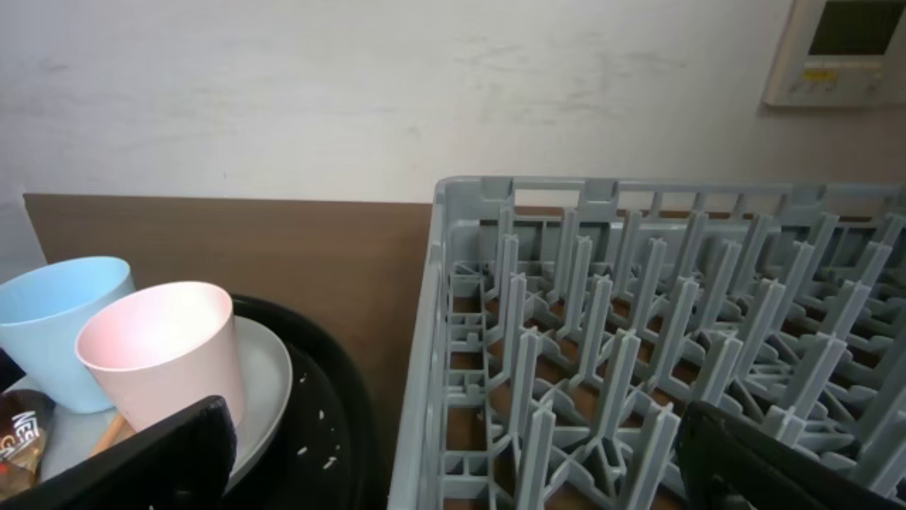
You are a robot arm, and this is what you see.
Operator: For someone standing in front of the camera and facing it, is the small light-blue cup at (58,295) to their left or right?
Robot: right
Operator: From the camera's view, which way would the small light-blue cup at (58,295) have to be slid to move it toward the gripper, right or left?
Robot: right
